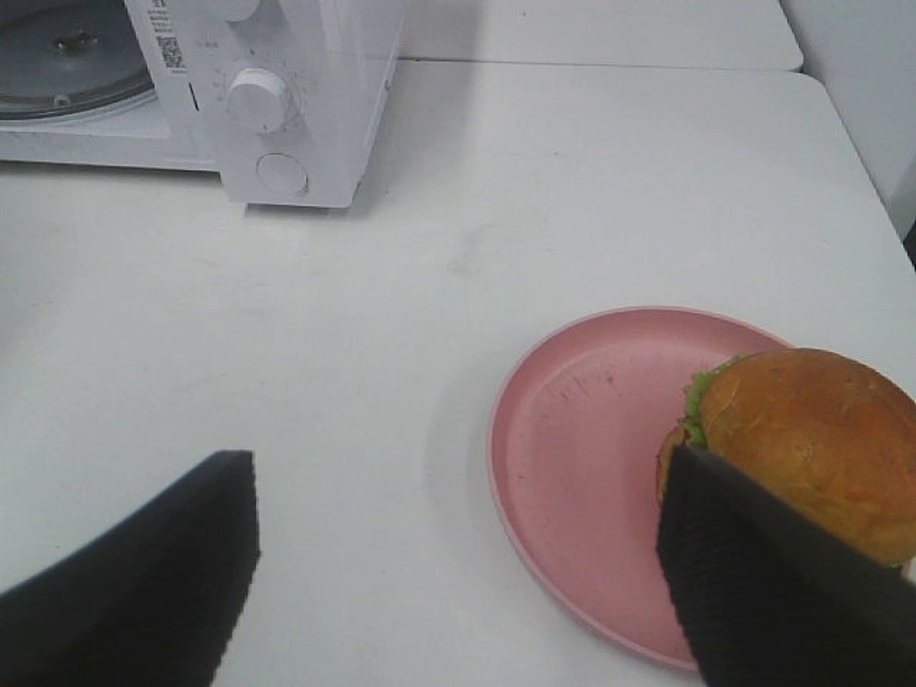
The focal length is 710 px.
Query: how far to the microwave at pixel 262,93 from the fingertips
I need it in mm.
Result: The fingertips are 384 mm from the microwave at pixel 262,93.
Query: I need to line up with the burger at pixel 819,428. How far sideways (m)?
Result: 0.152 m to the right, roughly.
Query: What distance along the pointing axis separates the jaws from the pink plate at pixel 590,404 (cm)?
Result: Something like 27.6 cm.
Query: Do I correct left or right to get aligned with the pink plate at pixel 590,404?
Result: Pretty sure it's right.
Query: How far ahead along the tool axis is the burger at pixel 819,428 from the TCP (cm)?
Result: Close to 15.6 cm.
